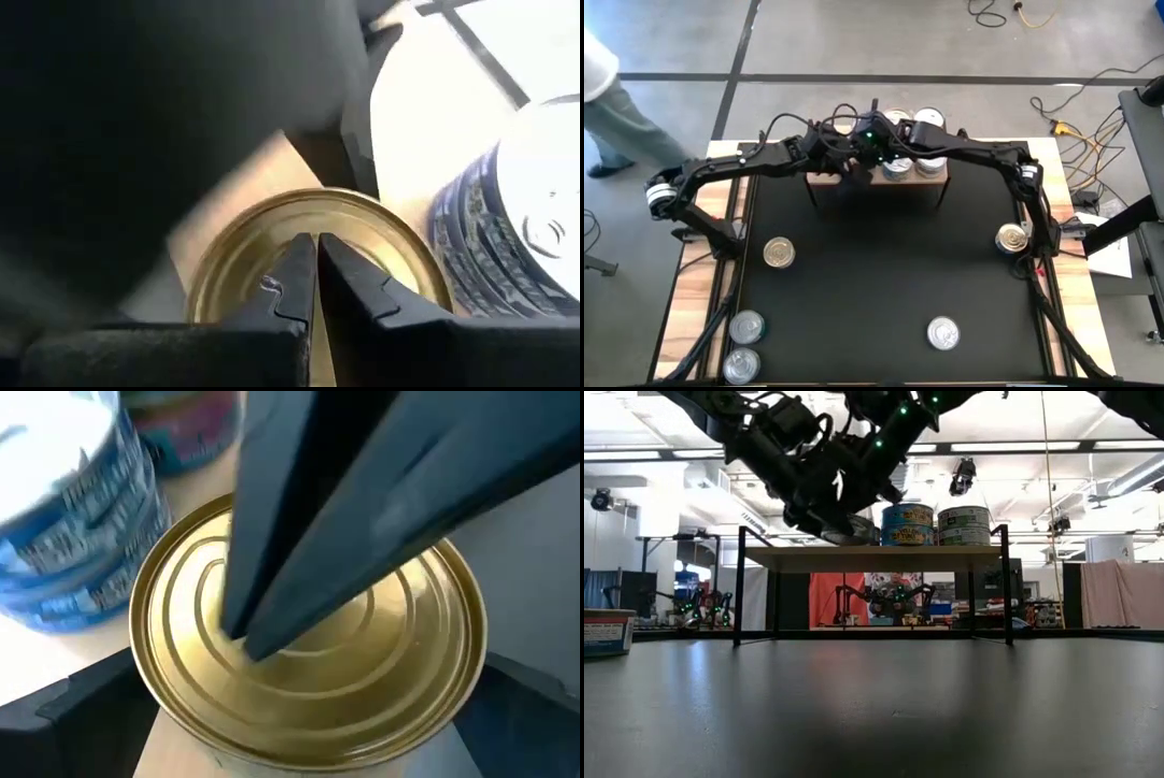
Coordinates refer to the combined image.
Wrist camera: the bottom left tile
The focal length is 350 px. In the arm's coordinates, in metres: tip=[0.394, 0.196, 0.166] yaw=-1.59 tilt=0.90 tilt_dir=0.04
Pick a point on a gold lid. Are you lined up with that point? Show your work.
Gold lid: pixel (278, 664)
Spot straight below the gripper: (301, 648)
Error right in the picture ≈ -0.006 m
Error up in the picture ≈ -0.015 m
Picture right, in the arm's axes = (cos(yaw), sin(yaw)) = (cos(-1.59), sin(-1.59)) = (-0.019, -1.000)
Picture up, in the arm's axes = (-sin(yaw), cos(yaw)) = (1.000, -0.019)
Move = error right · picture right + error up · picture up = -0.006 · (-0.019, -1.000) + (-0.015) · (1.000, -0.019) = (-0.015, 0.006) m
Target = tip + move = (0.394, 0.196) + (-0.015, 0.006) = (0.379, 0.202) m
Length of the move = √((-0.015)² + 0.006²) = 0.016 m
Lined up (within 0.02 m)? 0.016 < 0.02, so yes
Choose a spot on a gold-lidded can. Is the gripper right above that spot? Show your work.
Gold-lidded can: pixel (394, 672)
Spot straight below the gripper: (301, 648)
Error right in the picture ≈ 0.019 m
Error up in the picture ≈ -0.017 m
Picture right, in the arm's axes = (cos(yaw), sin(yaw)) = (cos(-1.59), sin(-1.59)) = (-0.019, -1.000)
Picture up, in the arm's axes = (-sin(yaw), cos(yaw)) = (1.000, -0.019)
Move = error right · picture right + error up · picture up = 0.019 · (-0.019, -1.000) + (-0.017) · (1.000, -0.019) = (-0.017, -0.019) m
Target = tip + move = (0.394, 0.196) + (-0.017, -0.019) = (0.377, 0.177) m
Length of the move = √((-0.017)² + (-0.019)²) = 0.025 m
Lined up (within 0.02 m)? 0.025 ≥ 0.02, so no
